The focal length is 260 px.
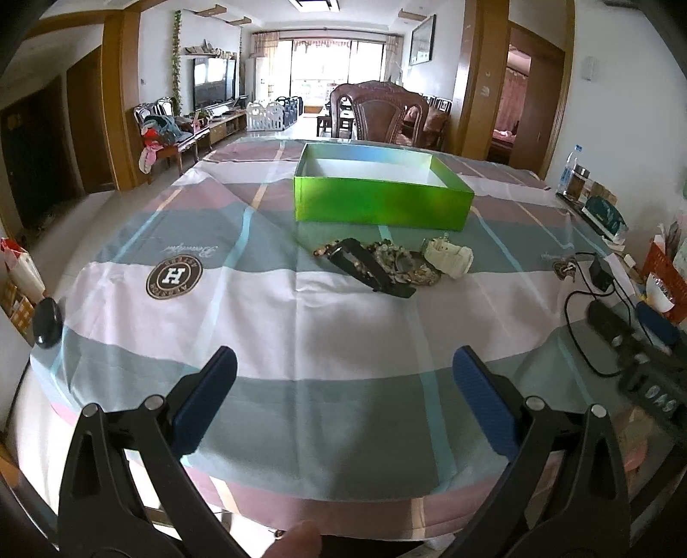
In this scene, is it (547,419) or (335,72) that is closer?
(547,419)

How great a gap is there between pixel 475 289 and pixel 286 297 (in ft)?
0.749

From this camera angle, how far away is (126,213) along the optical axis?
188.4 cm

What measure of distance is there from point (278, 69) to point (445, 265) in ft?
20.263

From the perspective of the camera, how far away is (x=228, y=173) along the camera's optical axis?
0.536 m

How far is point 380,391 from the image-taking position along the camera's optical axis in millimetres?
202

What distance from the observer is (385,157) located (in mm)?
516

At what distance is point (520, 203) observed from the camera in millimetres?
571

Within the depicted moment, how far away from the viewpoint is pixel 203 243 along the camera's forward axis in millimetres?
332

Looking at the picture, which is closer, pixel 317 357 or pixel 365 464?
pixel 365 464

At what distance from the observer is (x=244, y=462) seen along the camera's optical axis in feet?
0.473

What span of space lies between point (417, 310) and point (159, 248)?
360mm

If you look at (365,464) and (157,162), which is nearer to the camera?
(365,464)

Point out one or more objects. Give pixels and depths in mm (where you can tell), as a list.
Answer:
- tissue pack [606, 215]
- black watch strap [372, 273]: 282 mm
- beaded bracelet [399, 262]
- wooden chair [380, 112]: 1022 mm
- open green box [382, 204]: 373 mm
- white watch [449, 258]: 298 mm

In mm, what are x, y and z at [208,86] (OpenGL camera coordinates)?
(-2361, 3237, -3303)

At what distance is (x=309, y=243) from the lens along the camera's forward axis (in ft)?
1.142

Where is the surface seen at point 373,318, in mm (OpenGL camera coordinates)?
(30, -46, -262)

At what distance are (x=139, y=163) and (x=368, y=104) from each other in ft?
9.104
